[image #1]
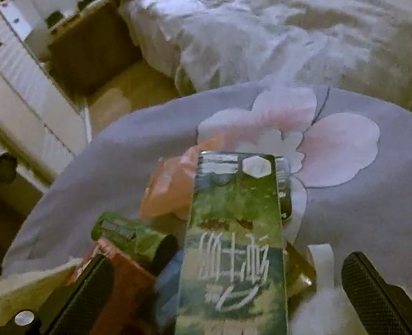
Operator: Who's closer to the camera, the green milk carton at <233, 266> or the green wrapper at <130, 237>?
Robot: The green milk carton is closest.
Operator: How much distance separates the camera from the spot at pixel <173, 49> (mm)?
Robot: The spot at pixel <173, 49> sits about 861 mm away.
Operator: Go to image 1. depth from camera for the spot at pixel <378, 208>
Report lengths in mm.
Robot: About 161 mm from the camera.
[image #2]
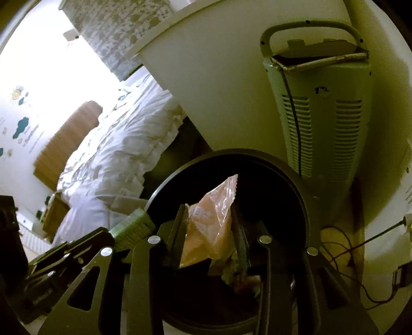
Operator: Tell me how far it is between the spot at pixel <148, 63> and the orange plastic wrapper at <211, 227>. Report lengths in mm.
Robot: ~467 mm
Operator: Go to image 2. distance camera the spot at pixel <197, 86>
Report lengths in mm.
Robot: Looks like 406 mm.
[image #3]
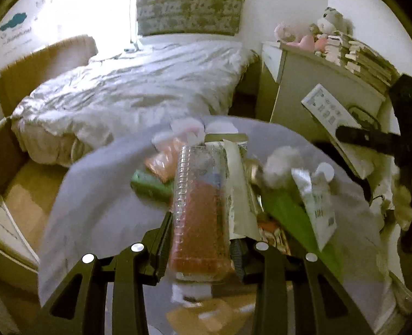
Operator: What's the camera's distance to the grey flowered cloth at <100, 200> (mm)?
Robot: 196 mm, roughly.
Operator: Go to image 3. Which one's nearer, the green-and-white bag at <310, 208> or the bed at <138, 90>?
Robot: The closer one is the green-and-white bag.
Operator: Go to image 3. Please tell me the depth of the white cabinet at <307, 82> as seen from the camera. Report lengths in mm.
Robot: 538 mm.
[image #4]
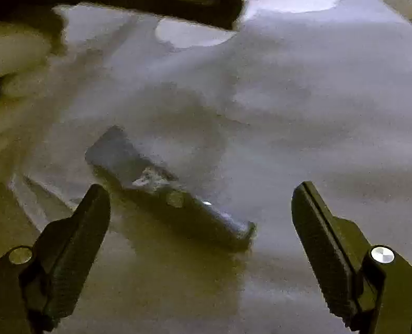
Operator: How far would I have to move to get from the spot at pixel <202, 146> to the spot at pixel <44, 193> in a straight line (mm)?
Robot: Looks like 88 mm.
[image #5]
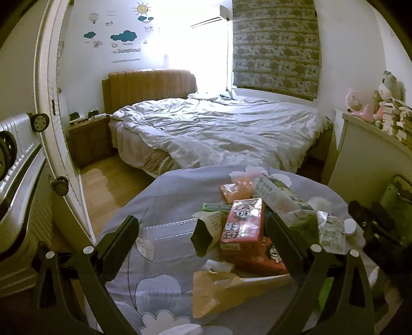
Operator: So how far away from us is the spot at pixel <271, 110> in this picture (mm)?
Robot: Approximately 1494 mm.
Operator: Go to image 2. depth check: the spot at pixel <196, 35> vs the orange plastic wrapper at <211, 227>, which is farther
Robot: The spot at pixel <196, 35> is deeper.
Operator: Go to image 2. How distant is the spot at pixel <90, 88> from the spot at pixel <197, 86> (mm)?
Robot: The distance is about 2713 mm.
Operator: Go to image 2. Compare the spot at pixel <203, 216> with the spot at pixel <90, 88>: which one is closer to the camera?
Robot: Closer: the spot at pixel <203, 216>
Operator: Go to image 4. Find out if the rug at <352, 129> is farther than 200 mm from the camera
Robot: No.
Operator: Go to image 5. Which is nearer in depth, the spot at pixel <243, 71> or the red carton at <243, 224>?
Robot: The red carton at <243, 224>, I think.
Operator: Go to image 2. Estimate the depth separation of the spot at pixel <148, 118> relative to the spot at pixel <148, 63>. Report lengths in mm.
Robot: Roughly 353 mm farther from the camera.
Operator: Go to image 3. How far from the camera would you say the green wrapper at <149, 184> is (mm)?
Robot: Somewhere near 209 mm.
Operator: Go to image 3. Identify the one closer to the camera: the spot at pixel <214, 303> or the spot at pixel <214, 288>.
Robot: The spot at pixel <214, 303> is closer.
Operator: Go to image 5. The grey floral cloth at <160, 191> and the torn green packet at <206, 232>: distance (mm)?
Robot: About 202 mm apart.
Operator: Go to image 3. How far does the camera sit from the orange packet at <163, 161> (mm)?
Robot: The orange packet at <163, 161> sits about 228 mm away.
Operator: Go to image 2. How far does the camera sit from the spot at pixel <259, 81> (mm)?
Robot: 341 mm from the camera.
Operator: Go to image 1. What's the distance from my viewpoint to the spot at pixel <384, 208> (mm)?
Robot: Around 159 mm.
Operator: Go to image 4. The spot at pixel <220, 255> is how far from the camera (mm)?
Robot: It's roughly 142 mm from the lens.
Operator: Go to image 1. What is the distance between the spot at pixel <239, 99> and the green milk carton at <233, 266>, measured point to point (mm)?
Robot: roughly 198 mm
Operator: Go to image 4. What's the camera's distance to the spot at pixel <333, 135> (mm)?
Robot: About 162 mm from the camera.
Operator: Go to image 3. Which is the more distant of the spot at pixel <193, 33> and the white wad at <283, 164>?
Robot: The spot at pixel <193, 33> is further.
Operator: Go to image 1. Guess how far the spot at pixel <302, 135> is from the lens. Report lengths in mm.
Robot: Around 230 mm.
